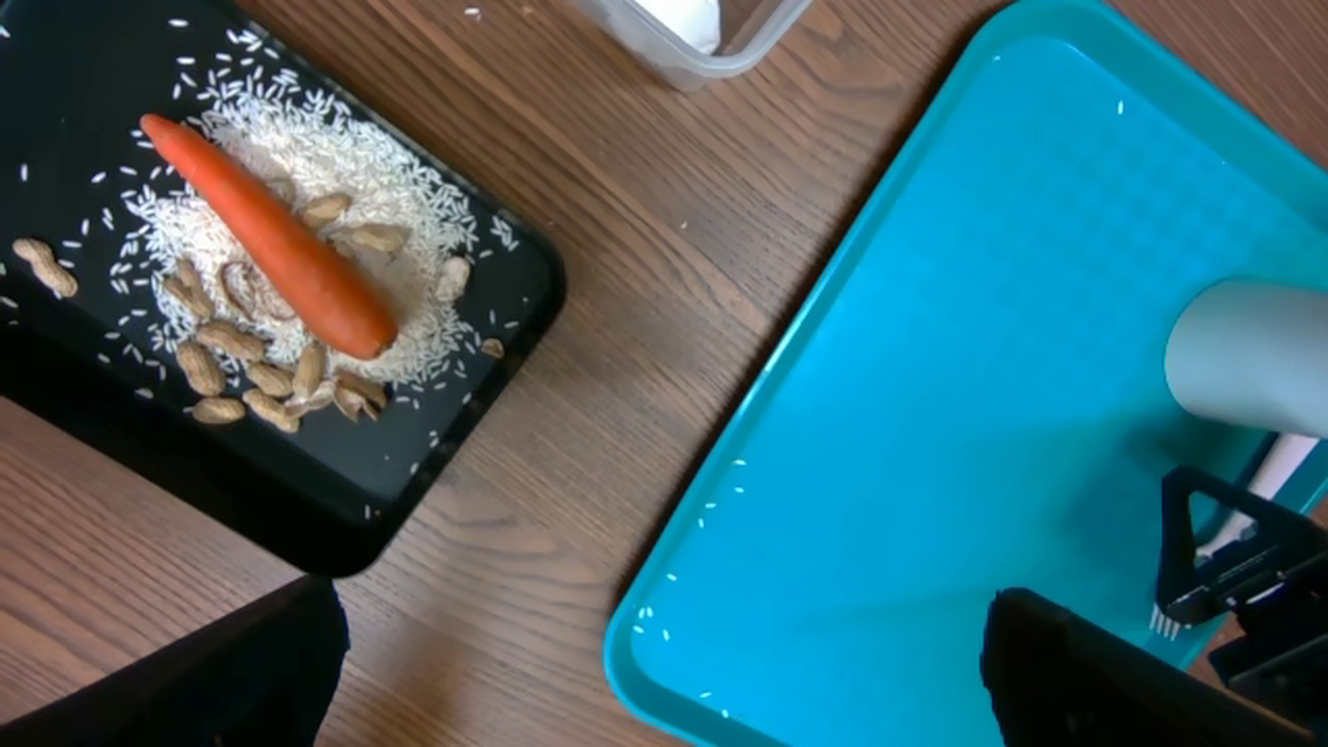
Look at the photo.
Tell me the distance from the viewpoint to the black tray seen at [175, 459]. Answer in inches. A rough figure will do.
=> 12 in
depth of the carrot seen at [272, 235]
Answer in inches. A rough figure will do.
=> 11 in
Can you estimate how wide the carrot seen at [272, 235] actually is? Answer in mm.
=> 25 mm
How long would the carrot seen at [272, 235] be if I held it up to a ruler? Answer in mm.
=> 131 mm
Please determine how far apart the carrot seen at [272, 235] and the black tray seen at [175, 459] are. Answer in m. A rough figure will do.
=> 0.12 m
